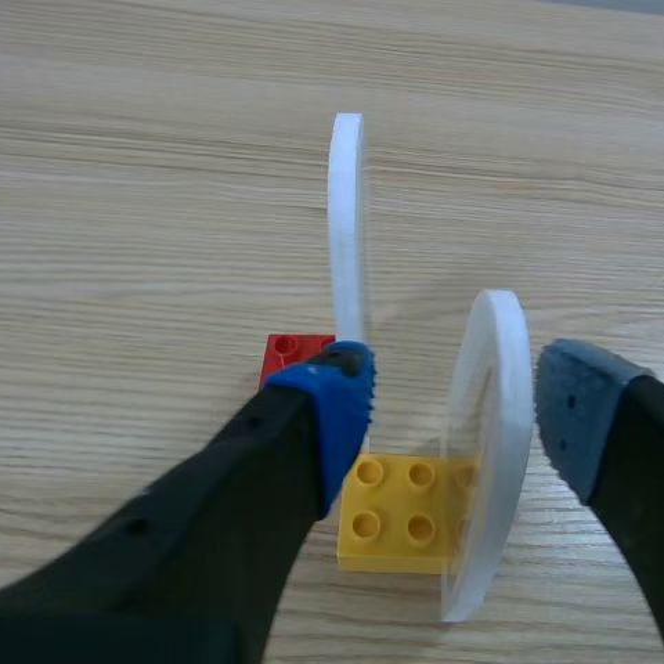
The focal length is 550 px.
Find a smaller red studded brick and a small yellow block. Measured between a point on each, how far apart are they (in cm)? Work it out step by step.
Smaller red studded brick: pixel (287, 349), depth ≈ 18.8 cm
Small yellow block: pixel (394, 531), depth ≈ 15.1 cm
Gap in the image plane ≈ 6.3 cm
Depth gap = 18.8 − 15.1 = 3.7 cm
Total distance = √(gap in the image plane² + depth gap²) = √(6.3² + 3.7²) = 7.3 cm
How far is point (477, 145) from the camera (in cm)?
29.7
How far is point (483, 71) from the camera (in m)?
0.342
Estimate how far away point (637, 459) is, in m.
0.105
